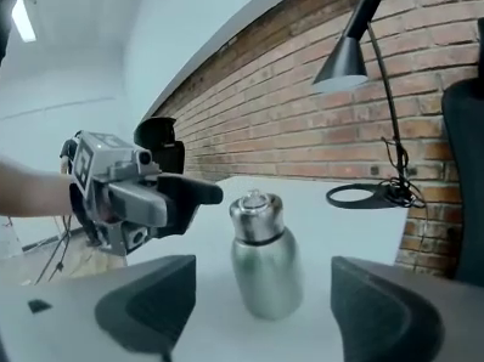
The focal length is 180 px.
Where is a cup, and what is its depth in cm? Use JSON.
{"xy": [264, 260], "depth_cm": 15.3}
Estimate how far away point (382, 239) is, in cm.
26.7
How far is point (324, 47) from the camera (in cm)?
53.4
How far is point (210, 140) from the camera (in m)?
1.18
